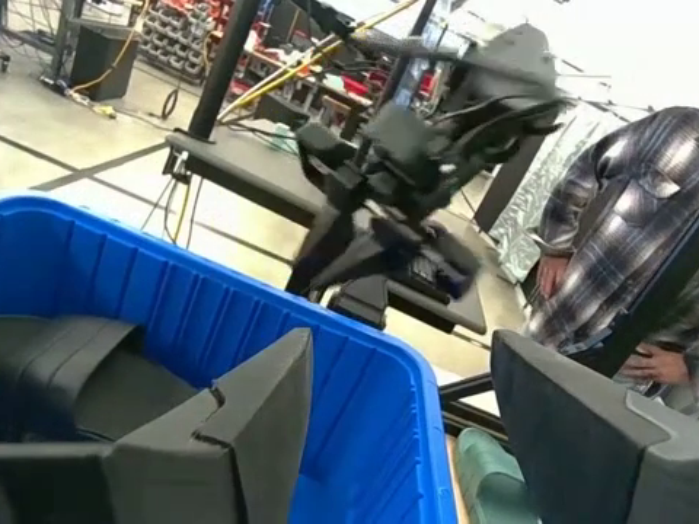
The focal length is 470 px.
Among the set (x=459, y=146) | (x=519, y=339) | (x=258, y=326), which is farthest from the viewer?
(x=258, y=326)

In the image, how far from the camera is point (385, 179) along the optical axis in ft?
1.177

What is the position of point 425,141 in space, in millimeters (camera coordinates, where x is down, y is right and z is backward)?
(-89, 57, -349)

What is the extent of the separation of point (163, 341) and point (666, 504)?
0.504 meters

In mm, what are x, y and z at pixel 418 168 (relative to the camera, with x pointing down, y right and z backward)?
(-69, 51, -344)

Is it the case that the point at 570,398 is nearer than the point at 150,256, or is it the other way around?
the point at 570,398

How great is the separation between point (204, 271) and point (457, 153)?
0.271 meters

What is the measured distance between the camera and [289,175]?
1.075 meters

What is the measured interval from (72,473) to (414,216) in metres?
0.339

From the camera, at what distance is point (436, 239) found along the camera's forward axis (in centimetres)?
36.6

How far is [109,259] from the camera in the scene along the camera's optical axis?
47.4cm

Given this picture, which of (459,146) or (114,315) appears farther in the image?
(114,315)

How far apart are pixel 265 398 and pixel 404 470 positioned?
34.1 cm

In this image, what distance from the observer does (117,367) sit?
1.442 feet

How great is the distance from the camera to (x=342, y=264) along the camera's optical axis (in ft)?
1.272

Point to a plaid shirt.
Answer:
(634, 219)

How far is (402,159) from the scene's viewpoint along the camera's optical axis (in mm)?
343

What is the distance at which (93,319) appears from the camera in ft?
1.520
